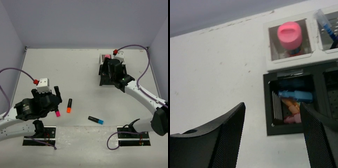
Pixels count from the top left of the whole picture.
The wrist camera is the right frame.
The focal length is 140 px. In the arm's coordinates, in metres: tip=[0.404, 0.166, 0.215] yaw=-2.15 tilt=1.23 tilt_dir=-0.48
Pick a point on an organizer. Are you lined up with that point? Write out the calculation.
Organizer: pixel (318, 75)
Where the gripper would land if lowered vertically: (292, 117)
Error right in the picture ~ 0.055 m
Error up in the picture ~ 0.058 m
Picture right, in the arm's axes = (cos(yaw), sin(yaw)) = (cos(-2.15), sin(-2.15)) = (-0.547, -0.837)
Picture up, in the arm's axes = (-sin(yaw), cos(yaw)) = (0.837, -0.547)
Move = error right * picture right + error up * picture up = 0.055 * (-0.547, -0.837) + 0.058 * (0.837, -0.547) = (0.018, -0.078) m
Goal = tip + move = (0.404, 0.166) + (0.018, -0.078) = (0.422, 0.088) m
Distance to move = sqrt(0.018**2 + (-0.078)**2) = 0.080 m
Lined up (within 0.02 m)? 0.080 >= 0.02, so no
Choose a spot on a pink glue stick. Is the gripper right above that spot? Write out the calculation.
Pink glue stick: pixel (289, 35)
Where the gripper would land if lowered vertically: (292, 117)
Error right in the picture ~ 0.015 m (measured parallel to the ground, though from here the point appears left of the landing spot)
Error up in the picture ~ 0.127 m
Picture right, in the arm's axes = (cos(yaw), sin(yaw)) = (cos(-2.15), sin(-2.15)) = (-0.547, -0.837)
Picture up, in the arm's axes = (-sin(yaw), cos(yaw)) = (0.837, -0.547)
Move = error right * picture right + error up * picture up = 0.015 * (-0.547, -0.837) + 0.127 * (0.837, -0.547) = (0.098, -0.082) m
Goal = tip + move = (0.404, 0.166) + (0.098, -0.082) = (0.502, 0.084) m
Distance to move = sqrt(0.098**2 + (-0.082)**2) = 0.128 m
Lined up (within 0.02 m)? 0.128 >= 0.02, so no
